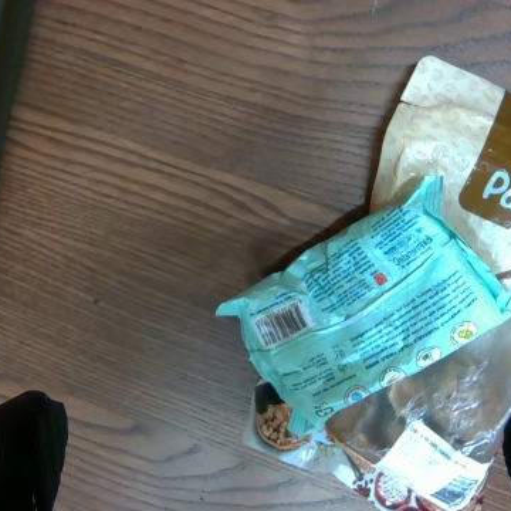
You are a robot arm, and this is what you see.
At its longest, the teal packet @ (x=386, y=295) measures roughly 11.3 centimetres.
Side to side, the width of the teal packet @ (x=386, y=295) is about 7.3 centimetres.
